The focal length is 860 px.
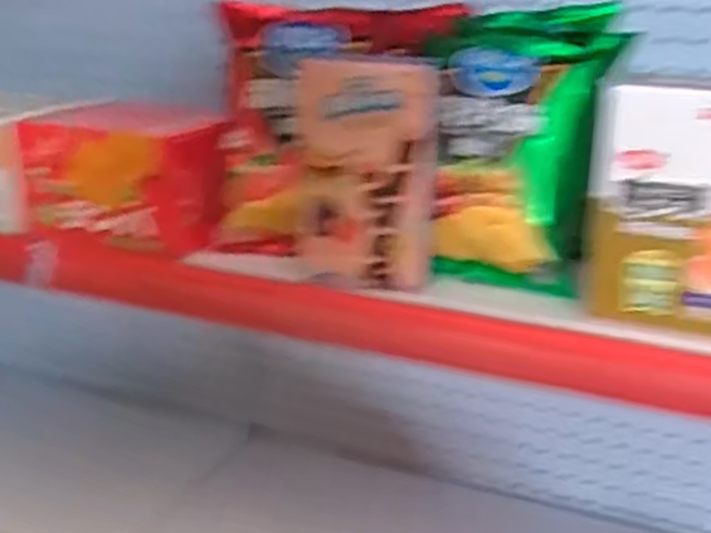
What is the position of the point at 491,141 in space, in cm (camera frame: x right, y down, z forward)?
(9.1, -8.3, 56.8)

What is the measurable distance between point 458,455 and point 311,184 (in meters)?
0.447

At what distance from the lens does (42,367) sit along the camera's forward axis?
1751 mm

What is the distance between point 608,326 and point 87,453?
1.529 meters

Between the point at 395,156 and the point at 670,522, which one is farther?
the point at 670,522

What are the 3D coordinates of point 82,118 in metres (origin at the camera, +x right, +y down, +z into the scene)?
(-0.227, -0.123, 0.727)

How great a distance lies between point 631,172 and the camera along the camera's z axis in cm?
49.7

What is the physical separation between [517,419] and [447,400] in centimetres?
7.7

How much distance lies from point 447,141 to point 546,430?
435mm

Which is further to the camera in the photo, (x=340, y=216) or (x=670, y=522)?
(x=670, y=522)

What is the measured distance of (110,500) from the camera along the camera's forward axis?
1876 millimetres

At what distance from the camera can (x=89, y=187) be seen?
64.8 cm

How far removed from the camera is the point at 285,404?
1125 mm

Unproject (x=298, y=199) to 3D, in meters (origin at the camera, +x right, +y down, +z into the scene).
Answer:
(-0.038, -0.045, 0.580)

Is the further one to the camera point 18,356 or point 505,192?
point 18,356

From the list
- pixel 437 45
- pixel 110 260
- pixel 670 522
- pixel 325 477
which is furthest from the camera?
pixel 325 477

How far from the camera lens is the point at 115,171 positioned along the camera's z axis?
641 millimetres

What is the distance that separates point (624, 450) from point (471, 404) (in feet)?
0.539

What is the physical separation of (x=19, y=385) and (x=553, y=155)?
1.464m

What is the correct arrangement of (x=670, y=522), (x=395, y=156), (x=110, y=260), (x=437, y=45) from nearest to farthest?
(x=395, y=156) → (x=437, y=45) → (x=110, y=260) → (x=670, y=522)

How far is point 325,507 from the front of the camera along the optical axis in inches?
45.61

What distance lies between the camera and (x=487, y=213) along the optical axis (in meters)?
0.571

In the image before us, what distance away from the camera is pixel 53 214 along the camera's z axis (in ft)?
2.228
